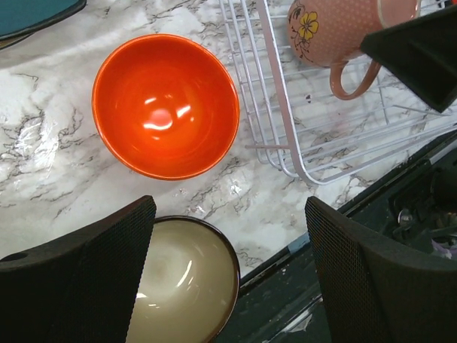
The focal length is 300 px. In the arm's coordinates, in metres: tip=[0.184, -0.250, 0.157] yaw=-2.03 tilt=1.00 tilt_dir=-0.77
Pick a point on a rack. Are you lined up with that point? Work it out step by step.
Rack: pixel (321, 139)
Spot straight below the gripper: (170, 192)
Gap right in the image ~ 0.181 m
Gap up in the image ~ 0.061 m
Image right, in the arm's axes = (cos(yaw), sin(yaw)) = (cos(-2.03), sin(-2.03)) = (-0.443, -0.896)
Image up, in the arm's axes = (-sin(yaw), cos(yaw)) = (0.896, -0.443)
Move = gap right * image right + gap up * image up = 0.181 * (-0.443, -0.896) + 0.061 * (0.896, -0.443) = (-0.026, -0.189) m
Goal = tip + move = (0.184, -0.250) + (-0.026, -0.189) = (0.158, -0.439) m
Length of the move = sqrt((-0.026)**2 + (-0.189)**2) = 0.191 m
Lined up (within 0.02 m)? 0.191 >= 0.02, so no
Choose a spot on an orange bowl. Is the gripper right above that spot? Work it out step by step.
Orange bowl: pixel (166, 98)
Spot straight below the gripper: (170, 192)
Gap right in the image ~ -0.011 m
Gap up in the image ~ 0.081 m
Image right, in the arm's axes = (cos(yaw), sin(yaw)) = (cos(-2.03), sin(-2.03)) = (-0.443, -0.896)
Image up, in the arm's axes = (-sin(yaw), cos(yaw)) = (0.896, -0.443)
Move = gap right * image right + gap up * image up = -0.011 * (-0.443, -0.896) + 0.081 * (0.896, -0.443) = (0.077, -0.026) m
Goal = tip + move = (0.184, -0.250) + (0.077, -0.026) = (0.261, -0.276) m
Length of the move = sqrt(0.077**2 + (-0.026)**2) = 0.081 m
Lined up (within 0.02 m)? 0.081 >= 0.02, so no
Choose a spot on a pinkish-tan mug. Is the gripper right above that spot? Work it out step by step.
Pinkish-tan mug: pixel (331, 16)
Spot straight below the gripper: (170, 192)
Gap right in the image ~ 0.124 m
Gap up in the image ~ 0.158 m
Image right, in the arm's axes = (cos(yaw), sin(yaw)) = (cos(-2.03), sin(-2.03)) = (-0.443, -0.896)
Image up, in the arm's axes = (-sin(yaw), cos(yaw)) = (0.896, -0.443)
Move = gap right * image right + gap up * image up = 0.124 * (-0.443, -0.896) + 0.158 * (0.896, -0.443) = (0.087, -0.181) m
Goal = tip + move = (0.184, -0.250) + (0.087, -0.181) = (0.271, -0.431) m
Length of the move = sqrt(0.087**2 + (-0.181)**2) = 0.201 m
Lined up (within 0.02 m)? 0.201 >= 0.02, so no
